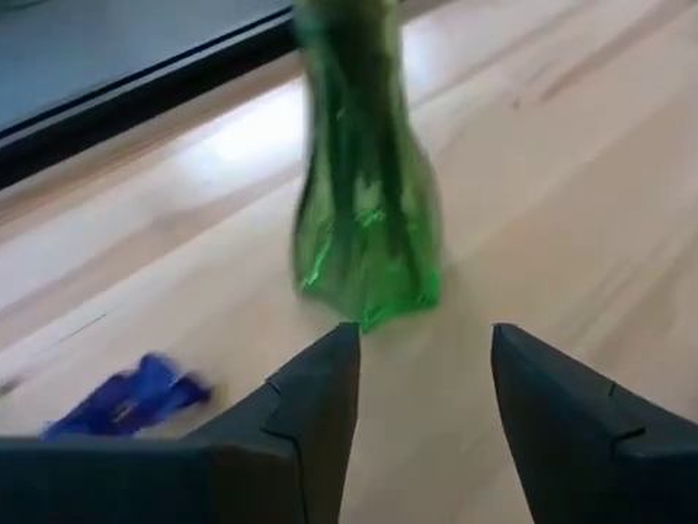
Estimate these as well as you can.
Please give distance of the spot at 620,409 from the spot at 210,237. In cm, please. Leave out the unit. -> 19.1
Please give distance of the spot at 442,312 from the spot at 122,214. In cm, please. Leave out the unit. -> 15.9
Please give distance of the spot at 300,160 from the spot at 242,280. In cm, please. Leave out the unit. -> 7.4
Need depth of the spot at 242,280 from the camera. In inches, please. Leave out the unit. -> 8.1
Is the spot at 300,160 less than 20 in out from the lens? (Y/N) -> Y
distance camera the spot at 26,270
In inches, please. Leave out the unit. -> 8.7
